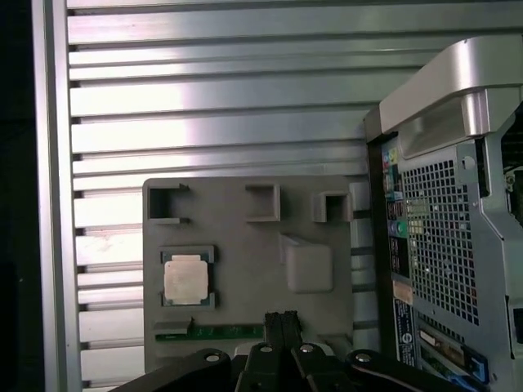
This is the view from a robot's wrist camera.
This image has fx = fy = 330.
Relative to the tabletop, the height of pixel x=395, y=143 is 0.04 m.
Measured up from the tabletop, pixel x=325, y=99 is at 0.00 m.
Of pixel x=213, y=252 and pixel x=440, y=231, pixel x=440, y=231 is higher.
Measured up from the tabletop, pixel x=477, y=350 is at 0.14 m.
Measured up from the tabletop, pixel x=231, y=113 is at 0.00 m.
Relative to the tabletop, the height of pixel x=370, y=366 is 0.24 m.
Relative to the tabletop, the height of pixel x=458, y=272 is 0.12 m.
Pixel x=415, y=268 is 0.06 m above the tabletop.
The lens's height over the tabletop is 0.35 m.
